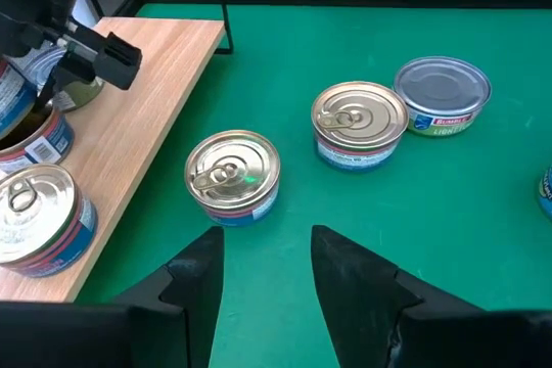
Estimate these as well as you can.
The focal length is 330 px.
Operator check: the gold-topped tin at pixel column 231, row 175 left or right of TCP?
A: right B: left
B: left
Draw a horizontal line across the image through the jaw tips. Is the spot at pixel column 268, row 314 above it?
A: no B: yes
A: no
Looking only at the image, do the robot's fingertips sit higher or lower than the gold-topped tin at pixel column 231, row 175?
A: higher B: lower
B: lower
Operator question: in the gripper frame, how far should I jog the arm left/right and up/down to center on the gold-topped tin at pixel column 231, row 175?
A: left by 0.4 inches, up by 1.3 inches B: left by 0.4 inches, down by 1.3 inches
B: left by 0.4 inches, down by 1.3 inches
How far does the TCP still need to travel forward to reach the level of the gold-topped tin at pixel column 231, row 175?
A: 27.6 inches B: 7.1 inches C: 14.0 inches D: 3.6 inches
B: 7.1 inches
